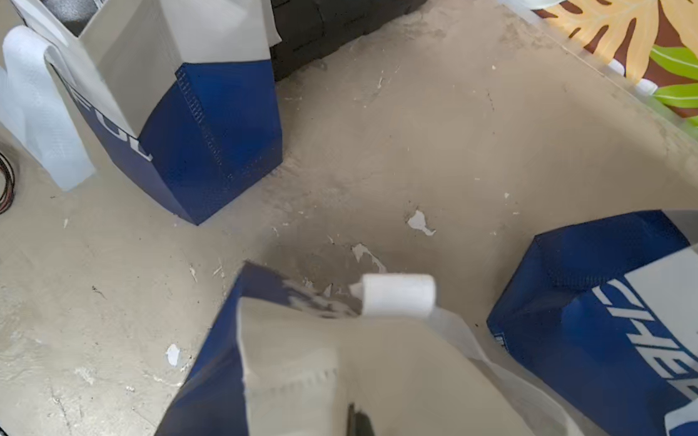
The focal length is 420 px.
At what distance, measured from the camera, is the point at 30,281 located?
391mm

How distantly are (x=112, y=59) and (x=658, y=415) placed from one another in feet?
1.350

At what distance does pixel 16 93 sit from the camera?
9.48 inches

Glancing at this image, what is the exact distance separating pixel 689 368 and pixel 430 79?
0.369m

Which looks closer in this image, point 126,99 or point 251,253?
point 126,99

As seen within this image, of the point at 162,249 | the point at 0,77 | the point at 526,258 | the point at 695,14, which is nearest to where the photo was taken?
the point at 0,77

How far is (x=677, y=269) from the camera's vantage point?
0.814 ft

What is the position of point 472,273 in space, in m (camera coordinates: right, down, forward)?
(0.131, 0.054, 0.455)

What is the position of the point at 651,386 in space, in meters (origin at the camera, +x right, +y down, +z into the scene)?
(0.208, 0.108, 0.300)

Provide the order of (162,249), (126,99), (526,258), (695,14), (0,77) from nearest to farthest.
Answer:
(126,99) → (0,77) → (162,249) → (526,258) → (695,14)

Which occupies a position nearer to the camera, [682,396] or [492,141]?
[682,396]

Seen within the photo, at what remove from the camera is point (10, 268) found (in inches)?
15.42

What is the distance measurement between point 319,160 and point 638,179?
1.278 feet

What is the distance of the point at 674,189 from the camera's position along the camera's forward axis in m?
0.524

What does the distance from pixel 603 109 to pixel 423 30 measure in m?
0.249

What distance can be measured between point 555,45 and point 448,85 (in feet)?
0.568

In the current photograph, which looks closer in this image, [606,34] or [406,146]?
[406,146]

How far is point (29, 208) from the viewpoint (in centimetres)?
41.0

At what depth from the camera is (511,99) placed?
0.530m

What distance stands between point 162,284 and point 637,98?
2.080 ft

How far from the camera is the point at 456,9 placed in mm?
561

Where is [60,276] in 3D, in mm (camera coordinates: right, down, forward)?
(-275, 51, 396)

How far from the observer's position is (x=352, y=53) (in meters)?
0.516
